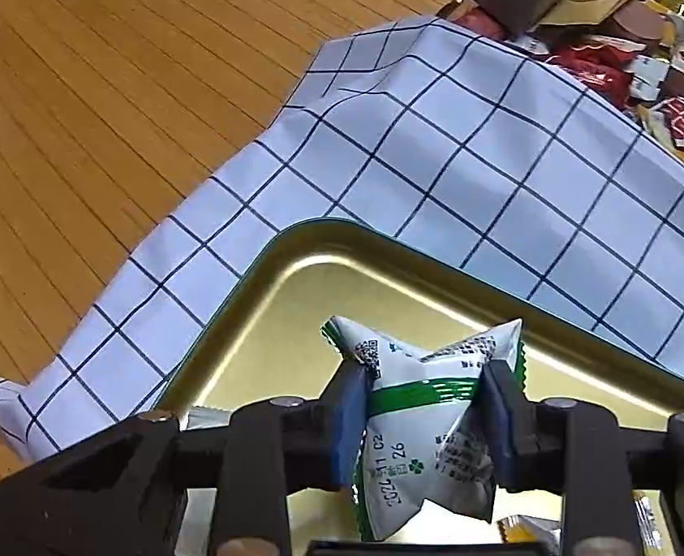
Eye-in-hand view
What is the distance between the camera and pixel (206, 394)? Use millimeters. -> 292 millimeters.
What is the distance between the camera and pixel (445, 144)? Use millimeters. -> 325 millimeters.
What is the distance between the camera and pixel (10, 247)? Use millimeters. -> 656 millimeters.
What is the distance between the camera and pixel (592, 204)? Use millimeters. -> 306 millimeters.
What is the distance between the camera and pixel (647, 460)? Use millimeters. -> 87 millimeters.
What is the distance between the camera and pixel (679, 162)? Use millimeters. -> 298 millimeters.
